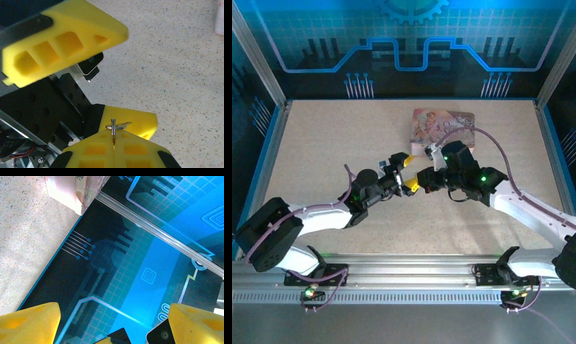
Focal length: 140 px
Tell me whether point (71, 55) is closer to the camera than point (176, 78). yes
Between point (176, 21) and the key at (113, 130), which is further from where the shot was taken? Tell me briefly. Point (176, 21) lies farther out.
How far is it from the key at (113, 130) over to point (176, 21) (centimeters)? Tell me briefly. Around 31.3 centimeters.
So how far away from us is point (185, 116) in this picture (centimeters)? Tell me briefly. Looks like 24.2 centimeters.
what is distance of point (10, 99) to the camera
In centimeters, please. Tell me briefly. Looks like 8.4 centimeters.
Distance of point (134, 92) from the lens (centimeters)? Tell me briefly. Maybe 30.5 centimeters.
